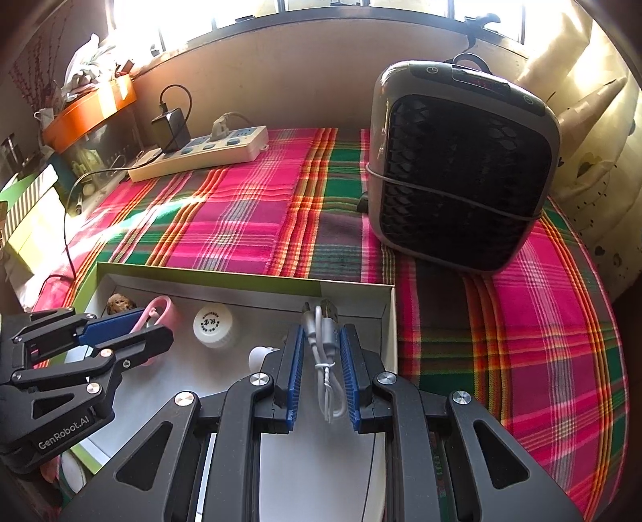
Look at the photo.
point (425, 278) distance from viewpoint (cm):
16.2
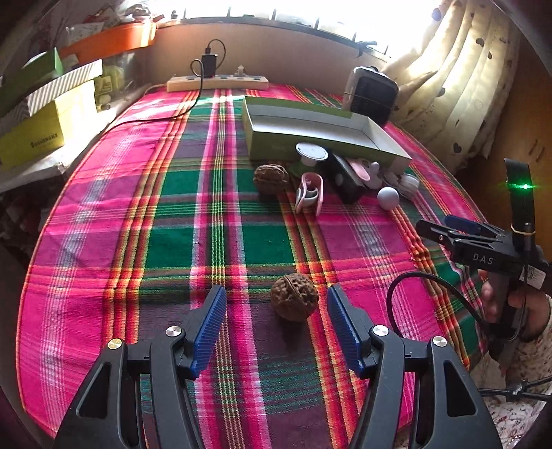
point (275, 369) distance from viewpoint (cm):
10.9
